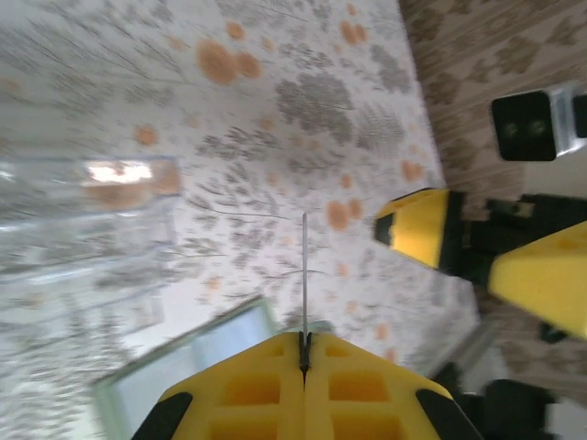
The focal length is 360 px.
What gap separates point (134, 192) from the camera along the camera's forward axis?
0.917ft

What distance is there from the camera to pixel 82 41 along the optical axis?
273mm

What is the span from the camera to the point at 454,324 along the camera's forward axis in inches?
24.05

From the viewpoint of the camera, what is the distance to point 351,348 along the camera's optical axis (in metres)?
0.080

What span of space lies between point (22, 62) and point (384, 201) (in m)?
0.438

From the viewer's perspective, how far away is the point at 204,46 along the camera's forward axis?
35.4 centimetres

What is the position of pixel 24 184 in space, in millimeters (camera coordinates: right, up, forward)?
(-178, 23, 231)

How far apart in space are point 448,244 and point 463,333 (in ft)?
1.496

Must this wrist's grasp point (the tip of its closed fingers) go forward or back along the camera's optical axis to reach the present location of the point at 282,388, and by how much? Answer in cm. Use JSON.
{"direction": "back", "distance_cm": 2.8}

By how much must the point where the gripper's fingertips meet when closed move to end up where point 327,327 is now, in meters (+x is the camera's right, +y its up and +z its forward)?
(0.033, -0.084, 0.301)

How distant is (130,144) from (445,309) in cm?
53.7

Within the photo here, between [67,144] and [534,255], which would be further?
[67,144]

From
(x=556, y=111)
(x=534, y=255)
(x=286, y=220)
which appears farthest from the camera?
(x=286, y=220)

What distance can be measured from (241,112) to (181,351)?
237 mm

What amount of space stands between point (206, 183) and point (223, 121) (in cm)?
7.0

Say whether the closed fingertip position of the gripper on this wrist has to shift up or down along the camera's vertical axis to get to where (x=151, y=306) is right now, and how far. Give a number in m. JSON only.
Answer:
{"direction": "down", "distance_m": 0.031}

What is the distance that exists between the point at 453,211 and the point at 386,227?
0.055 metres

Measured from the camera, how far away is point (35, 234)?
0.755ft

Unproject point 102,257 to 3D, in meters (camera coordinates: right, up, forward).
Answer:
(-0.140, -0.026, 0.255)

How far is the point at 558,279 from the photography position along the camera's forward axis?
131 mm

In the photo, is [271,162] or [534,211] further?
[271,162]

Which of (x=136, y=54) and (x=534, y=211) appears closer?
(x=534, y=211)

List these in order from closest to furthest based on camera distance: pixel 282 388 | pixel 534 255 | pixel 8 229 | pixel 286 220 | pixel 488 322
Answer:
pixel 282 388, pixel 534 255, pixel 8 229, pixel 286 220, pixel 488 322

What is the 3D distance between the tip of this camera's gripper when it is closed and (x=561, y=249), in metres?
0.110

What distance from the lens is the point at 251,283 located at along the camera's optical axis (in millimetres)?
340

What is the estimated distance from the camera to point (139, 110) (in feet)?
0.969

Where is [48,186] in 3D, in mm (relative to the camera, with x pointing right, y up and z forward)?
(-169, 23, 240)
